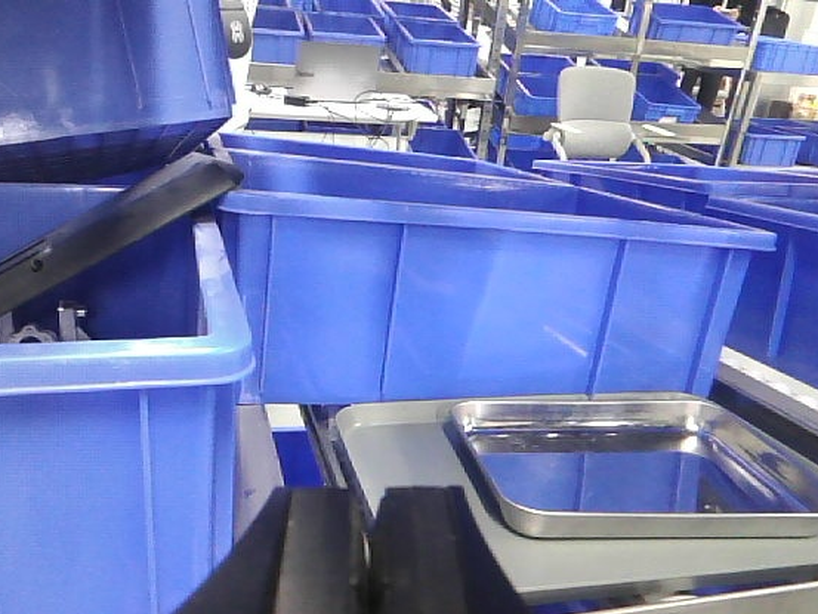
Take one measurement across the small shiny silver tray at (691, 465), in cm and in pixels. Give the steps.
True size ≈ 26.9 cm
Edge pixels: (473, 467), (814, 464)
Size in the image = sqrt((814 - 473)^2 + (467 - 464)^2) = 341 px
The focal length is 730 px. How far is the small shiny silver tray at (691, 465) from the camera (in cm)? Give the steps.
Depth = focal length * true size / size in the image = 730 * 26.9 / 341 = 57.6 cm
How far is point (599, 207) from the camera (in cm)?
87.4
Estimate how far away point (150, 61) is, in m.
0.706
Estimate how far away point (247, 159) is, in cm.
83.4
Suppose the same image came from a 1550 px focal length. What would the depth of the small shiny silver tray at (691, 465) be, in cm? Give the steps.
Depth = focal length * true size / size in the image = 1550 * 26.9 / 341 = 122.3 cm
